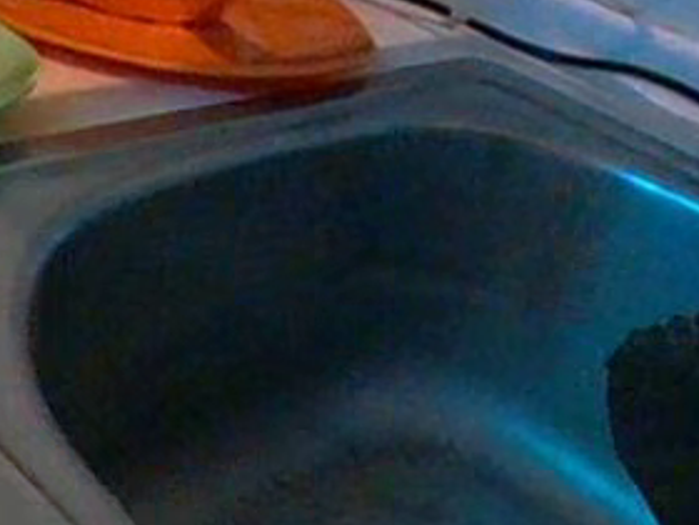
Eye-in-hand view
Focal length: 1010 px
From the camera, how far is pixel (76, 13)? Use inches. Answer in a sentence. I'd say 17.0 inches.
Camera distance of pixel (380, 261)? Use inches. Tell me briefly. 18.5 inches.
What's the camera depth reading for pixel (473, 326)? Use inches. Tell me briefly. 20.0 inches or so.
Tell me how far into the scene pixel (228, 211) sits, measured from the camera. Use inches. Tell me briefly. Around 14.8 inches.
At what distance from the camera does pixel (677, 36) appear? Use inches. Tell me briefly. Roughly 21.3 inches from the viewpoint.
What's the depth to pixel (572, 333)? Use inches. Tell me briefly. Maybe 19.6 inches.
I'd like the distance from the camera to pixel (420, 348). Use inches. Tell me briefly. Estimated at 20.1 inches.
